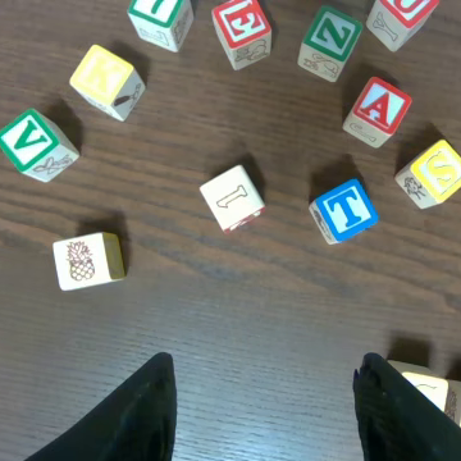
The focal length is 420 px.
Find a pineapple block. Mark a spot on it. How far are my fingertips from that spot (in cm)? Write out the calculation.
Where the fingertips would meet: pixel (258, 378), depth ≈ 9.5 cm
Pineapple block: pixel (87, 254), depth ≈ 24.7 cm
Forward = object depth - fingertip depth = 24.7 - 9.5 = 15.2 cm
Right of the fingertips ≈ -10.3 cm
Down from the fingertips ≈ -2.0 cm
Total distance = sqrt(forward^2 + right^2 + down^2) = sqrt(15.2^2 + (-10.3)^2 + (-2.0)^2) = 18.5 cm
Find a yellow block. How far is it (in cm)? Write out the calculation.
Location: (101, 74)
Opposite edges: (80, 62), (120, 88)
Apparent size = sqrt((120 - 80)^2 + (88 - 62)^2) = 48 px
Actual size ≈ 3.0 cm
Depth = focal length * actual size / apparent size = 420 * 3.0 / 48 = 26.2 cm
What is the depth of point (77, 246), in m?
0.25
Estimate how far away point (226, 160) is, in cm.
28.5
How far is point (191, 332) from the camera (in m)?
0.28
